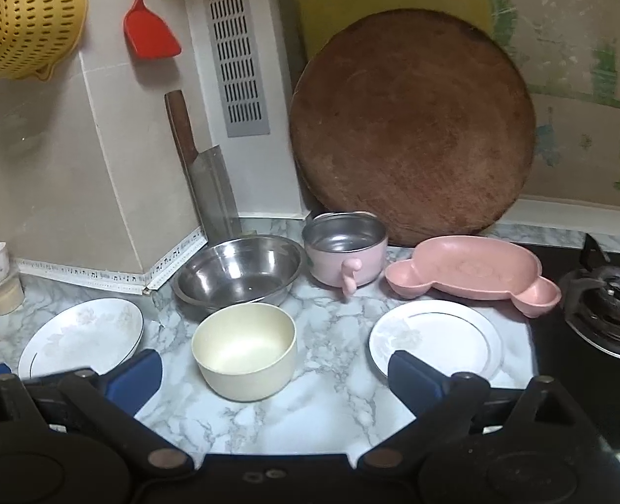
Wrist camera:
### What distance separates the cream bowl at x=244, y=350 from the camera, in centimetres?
Around 41.7cm.

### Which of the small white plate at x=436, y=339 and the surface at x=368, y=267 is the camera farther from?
The surface at x=368, y=267.

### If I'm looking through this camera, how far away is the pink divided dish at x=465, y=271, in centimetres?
Around 51.6cm.

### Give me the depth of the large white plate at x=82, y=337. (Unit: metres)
Around 0.466m.

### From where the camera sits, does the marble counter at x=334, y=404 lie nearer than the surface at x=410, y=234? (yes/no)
Yes.

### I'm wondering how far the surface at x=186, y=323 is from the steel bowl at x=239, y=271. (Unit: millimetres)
Around 119mm.

